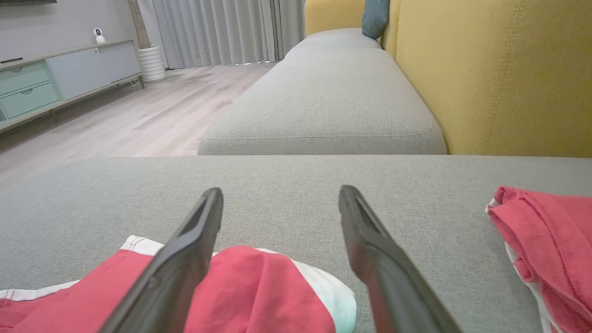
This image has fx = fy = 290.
- camera-to-spot at pixel (383, 112) minus camera-to-spot at pixel (178, 166)?
- About 19.5 cm.
- Distance of the spot at pixel (417, 285) from the lens?
- I'd say 6.8 cm.
- 70 cm — is the spot at pixel (231, 223) closer than that to the camera?
- Yes.
